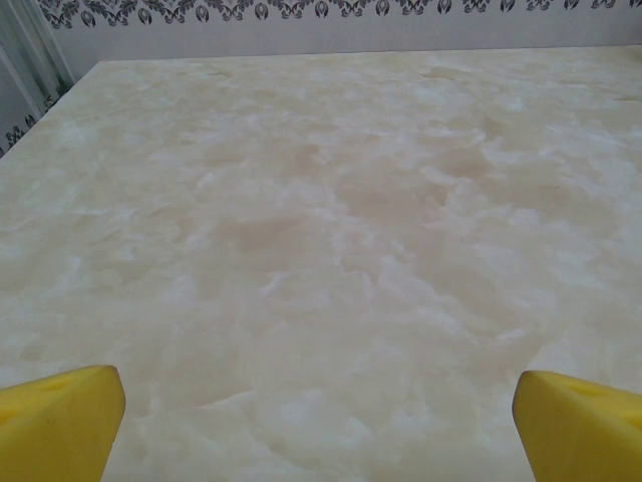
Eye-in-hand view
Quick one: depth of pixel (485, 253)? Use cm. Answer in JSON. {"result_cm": 21.5}
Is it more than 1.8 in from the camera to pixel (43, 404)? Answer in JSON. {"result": true}
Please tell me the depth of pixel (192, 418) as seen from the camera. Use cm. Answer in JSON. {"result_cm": 16.2}
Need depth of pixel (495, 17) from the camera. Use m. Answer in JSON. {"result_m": 0.384}
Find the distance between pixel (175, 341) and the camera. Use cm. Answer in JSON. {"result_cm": 18.7}
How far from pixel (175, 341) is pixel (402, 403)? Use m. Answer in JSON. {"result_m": 0.107}
